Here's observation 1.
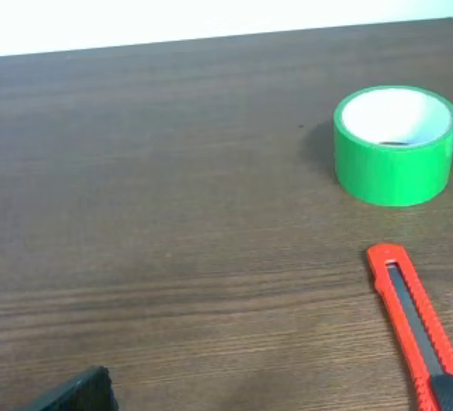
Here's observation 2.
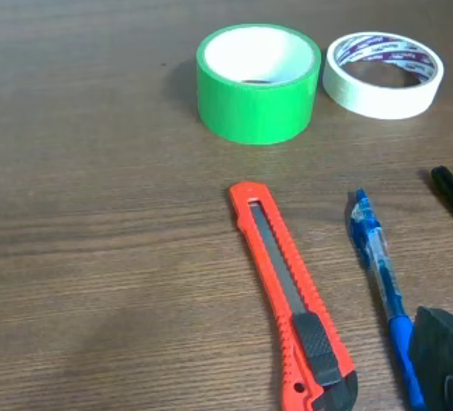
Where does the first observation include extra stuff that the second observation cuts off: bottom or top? Top
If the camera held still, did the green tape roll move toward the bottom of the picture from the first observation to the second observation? No
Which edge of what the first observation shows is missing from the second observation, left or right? Left
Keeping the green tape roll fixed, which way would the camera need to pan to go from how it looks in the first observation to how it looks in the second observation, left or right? Right
